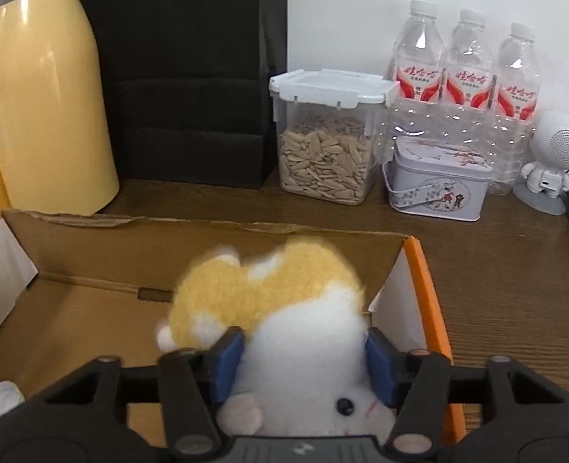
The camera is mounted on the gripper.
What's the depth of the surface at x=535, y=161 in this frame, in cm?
around 40.5 centimetres
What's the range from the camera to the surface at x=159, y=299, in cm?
around 26.4 centimetres
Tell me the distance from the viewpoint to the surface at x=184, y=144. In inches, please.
around 16.4 inches
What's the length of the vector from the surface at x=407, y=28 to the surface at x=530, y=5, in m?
around 0.175 metres
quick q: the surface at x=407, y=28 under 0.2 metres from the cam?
nope
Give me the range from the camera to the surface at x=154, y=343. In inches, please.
around 9.1 inches
